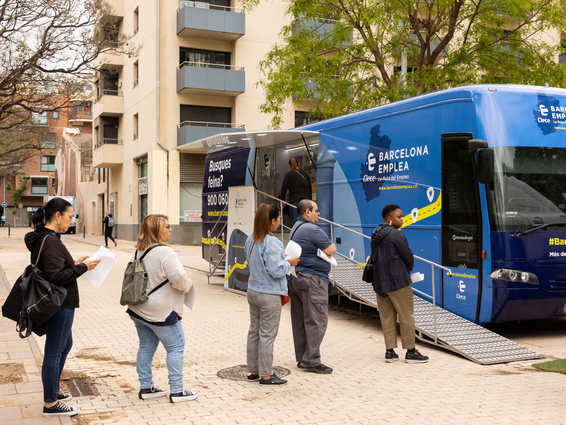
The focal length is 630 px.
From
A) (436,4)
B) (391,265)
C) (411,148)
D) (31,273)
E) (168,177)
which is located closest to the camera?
(31,273)

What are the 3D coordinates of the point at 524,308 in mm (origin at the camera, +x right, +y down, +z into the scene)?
(3106, 1233, 8112)

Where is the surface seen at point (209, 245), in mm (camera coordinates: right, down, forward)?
(-1882, 847, 16206)

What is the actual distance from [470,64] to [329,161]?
20.2 ft

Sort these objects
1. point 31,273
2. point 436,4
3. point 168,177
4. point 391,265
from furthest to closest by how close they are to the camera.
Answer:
1. point 168,177
2. point 436,4
3. point 391,265
4. point 31,273

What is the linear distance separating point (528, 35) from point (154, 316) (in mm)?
14568

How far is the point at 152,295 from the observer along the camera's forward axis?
549 centimetres

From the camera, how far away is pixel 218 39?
30953 mm

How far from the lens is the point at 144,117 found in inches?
1265

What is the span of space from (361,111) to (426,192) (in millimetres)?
2419

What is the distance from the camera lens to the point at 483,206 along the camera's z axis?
320 inches

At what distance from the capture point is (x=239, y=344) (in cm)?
840

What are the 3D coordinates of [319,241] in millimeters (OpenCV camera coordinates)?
(400, 316, 6965)

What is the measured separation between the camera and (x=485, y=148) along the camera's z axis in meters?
7.80

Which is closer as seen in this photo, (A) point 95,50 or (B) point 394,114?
(B) point 394,114

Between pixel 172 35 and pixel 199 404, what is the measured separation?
27.1m

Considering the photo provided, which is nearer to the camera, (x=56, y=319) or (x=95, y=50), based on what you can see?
(x=56, y=319)

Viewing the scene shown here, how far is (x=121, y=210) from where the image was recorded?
38155 millimetres

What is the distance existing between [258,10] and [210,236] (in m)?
18.5

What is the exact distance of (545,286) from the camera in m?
8.12

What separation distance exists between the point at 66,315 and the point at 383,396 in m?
2.96

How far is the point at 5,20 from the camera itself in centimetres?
1531
